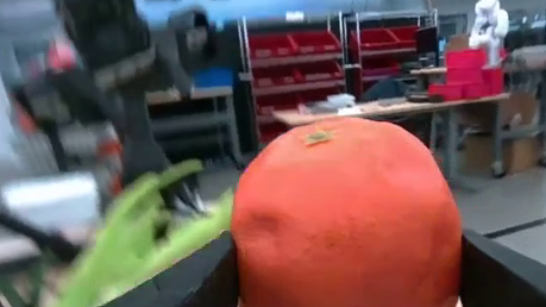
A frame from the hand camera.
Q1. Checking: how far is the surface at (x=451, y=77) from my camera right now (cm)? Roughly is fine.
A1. Along the camera's viewing axis, the surface at (x=451, y=77) is 271 cm out.

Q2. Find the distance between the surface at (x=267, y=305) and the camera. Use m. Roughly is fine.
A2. The z-distance from the camera to the surface at (x=267, y=305) is 0.09 m.

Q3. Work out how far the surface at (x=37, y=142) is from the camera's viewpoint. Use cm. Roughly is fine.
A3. The distance between the lens and the surface at (x=37, y=142) is 232 cm.

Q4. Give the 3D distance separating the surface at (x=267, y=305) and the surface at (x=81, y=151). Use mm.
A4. The estimated distance from the surface at (x=81, y=151) to the surface at (x=267, y=305) is 2711 mm.

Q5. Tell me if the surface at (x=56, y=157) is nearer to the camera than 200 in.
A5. Yes

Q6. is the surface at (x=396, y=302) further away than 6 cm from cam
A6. Yes

